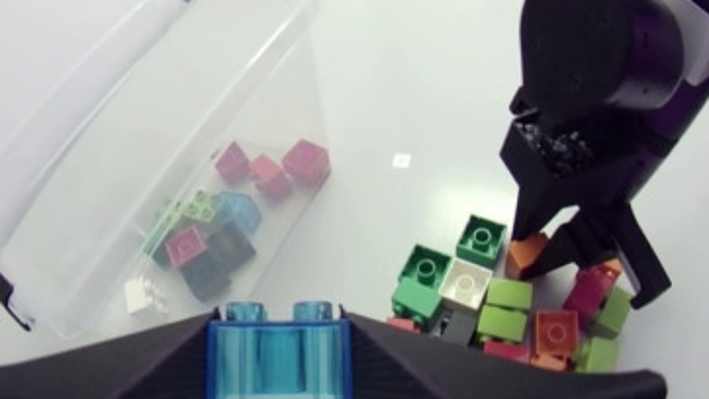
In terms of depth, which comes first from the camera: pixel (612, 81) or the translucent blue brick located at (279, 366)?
the translucent blue brick located at (279, 366)

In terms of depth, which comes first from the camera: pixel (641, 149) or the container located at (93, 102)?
pixel (641, 149)

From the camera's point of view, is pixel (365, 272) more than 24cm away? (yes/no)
yes

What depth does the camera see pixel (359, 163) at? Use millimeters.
roughly 416mm

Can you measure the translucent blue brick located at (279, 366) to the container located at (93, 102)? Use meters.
roughly 0.326m

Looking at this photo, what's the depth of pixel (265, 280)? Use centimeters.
roughly 35.8cm

